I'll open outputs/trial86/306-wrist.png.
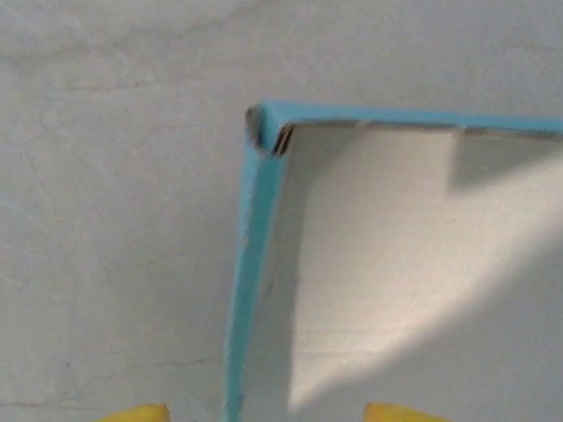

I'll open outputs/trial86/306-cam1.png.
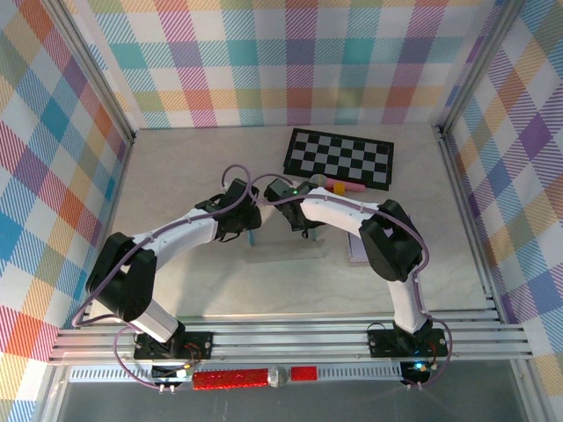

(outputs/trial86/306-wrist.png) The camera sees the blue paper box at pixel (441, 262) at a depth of 7.0 inches.
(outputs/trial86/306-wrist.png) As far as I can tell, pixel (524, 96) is 7.8 inches from the camera.
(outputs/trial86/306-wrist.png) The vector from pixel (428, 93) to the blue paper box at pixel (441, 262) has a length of 2.4 inches.
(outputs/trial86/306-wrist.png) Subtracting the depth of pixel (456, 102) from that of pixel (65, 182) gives -1.4 inches.
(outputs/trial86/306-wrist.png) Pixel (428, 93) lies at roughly 7.4 inches from the camera.
